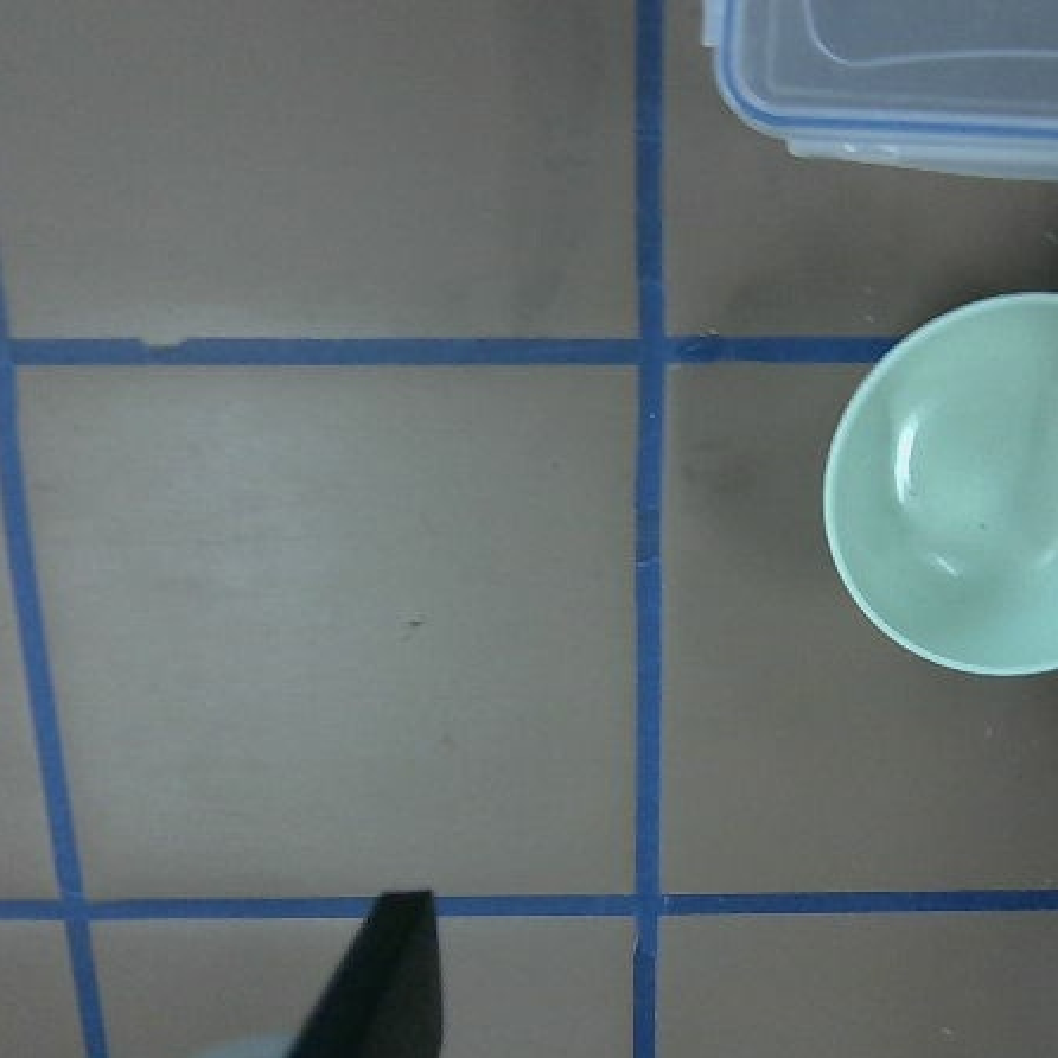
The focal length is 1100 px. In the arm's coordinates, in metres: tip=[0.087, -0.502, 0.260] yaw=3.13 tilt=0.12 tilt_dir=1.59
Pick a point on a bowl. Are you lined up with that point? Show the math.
Bowl: at (1021, 477)
Where the gripper would land: (715, 510)
Offset right in the image ≈ 0.120 m
Offset up in the image ≈ 0.012 m
Image right, in the arm's axes = (cos(yaw), sin(yaw)) = (cos(3.13), sin(3.13)) = (-1.000, 0.012)
Image up, in the arm's axes = (-sin(yaw), cos(yaw)) = (-0.012, -1.000)
Move = offset right × image right + offset up × image up = 0.120 × (-1.000, 0.012) + 0.012 × (-0.012, -1.000) = (-0.120, -0.011) m
New position = tip + move = (0.087, -0.502) + (-0.120, -0.011) = (-0.033, -0.513) m
Length of the move = √((-0.120)² + (-0.011)²) = 0.121 m
Lined up (within 0.02 m)? 0.121 ≥ 0.02, so no
